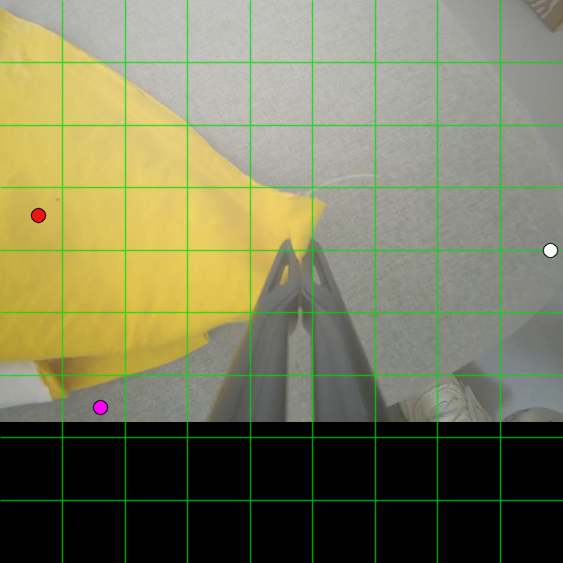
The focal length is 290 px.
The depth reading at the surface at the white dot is 144 mm.
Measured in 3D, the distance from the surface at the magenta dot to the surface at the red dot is 120 mm.
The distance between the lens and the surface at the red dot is 182 mm.
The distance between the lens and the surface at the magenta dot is 171 mm.
